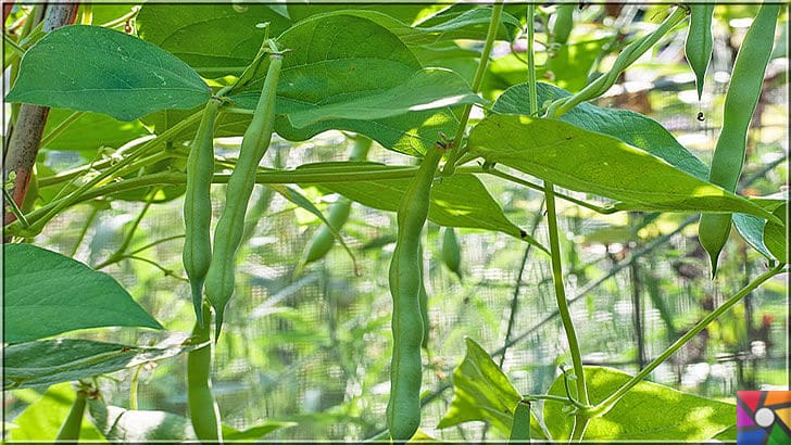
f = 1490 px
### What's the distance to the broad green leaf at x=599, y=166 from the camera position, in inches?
Roughly 23.3 inches.

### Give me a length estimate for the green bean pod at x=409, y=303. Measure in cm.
Best guess, 12.2 centimetres.

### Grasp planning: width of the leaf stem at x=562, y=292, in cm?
Probably around 0.4 centimetres.

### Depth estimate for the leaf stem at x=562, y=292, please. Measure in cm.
The leaf stem at x=562, y=292 sits about 71.3 centimetres away.

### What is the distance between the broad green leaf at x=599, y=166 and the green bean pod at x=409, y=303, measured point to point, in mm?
About 100 millimetres.

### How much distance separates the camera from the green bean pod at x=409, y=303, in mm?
Around 626 millimetres.

